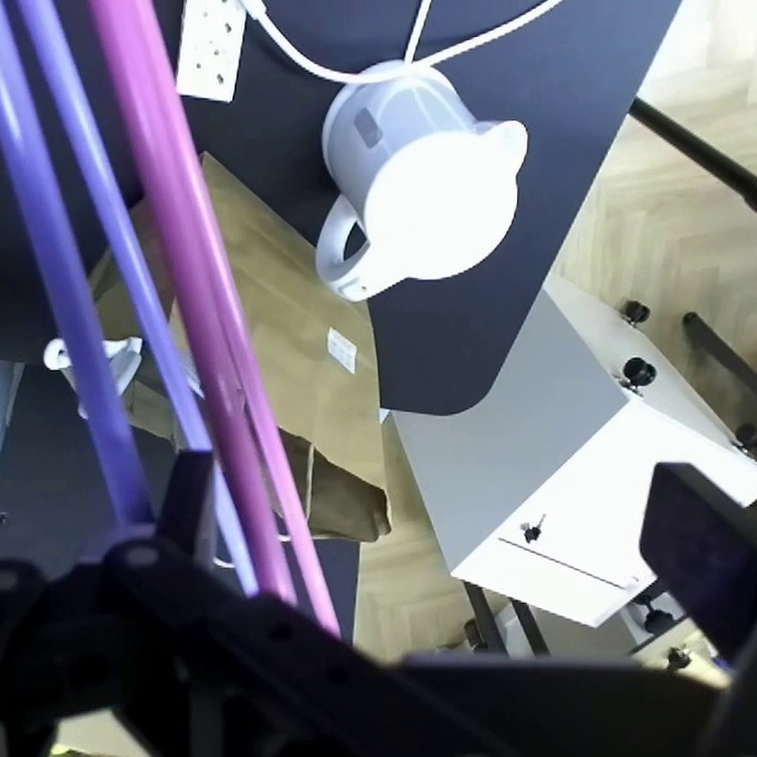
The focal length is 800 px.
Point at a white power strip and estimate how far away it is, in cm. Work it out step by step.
Position in the image: (199, 83)
Endpoints: (181, 45), (240, 52)
Apparent size = sqrt((240 - 181)^2 + (52 - 45)^2) = 59 px
Physical size ≈ 5.0 cm
Depth = focal length * physical size / apparent size = 800 * 5.0 / 59 = 67.8 cm
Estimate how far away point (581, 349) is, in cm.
142.1
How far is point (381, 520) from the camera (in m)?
0.683
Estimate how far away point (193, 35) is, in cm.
67.1
